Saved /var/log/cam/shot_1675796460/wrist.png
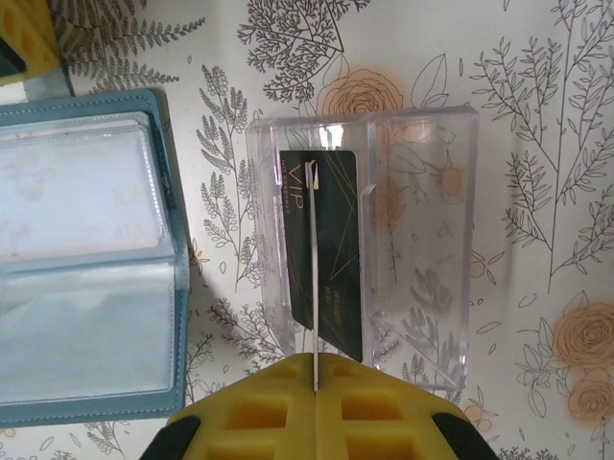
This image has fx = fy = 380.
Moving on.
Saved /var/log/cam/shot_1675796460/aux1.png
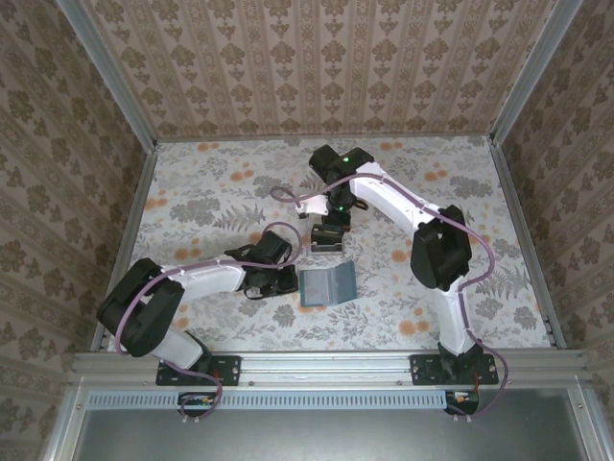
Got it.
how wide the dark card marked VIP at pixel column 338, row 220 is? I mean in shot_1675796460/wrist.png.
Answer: Somewhere near 30 mm.
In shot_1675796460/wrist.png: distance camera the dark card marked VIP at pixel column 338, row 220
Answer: Approximately 146 mm.
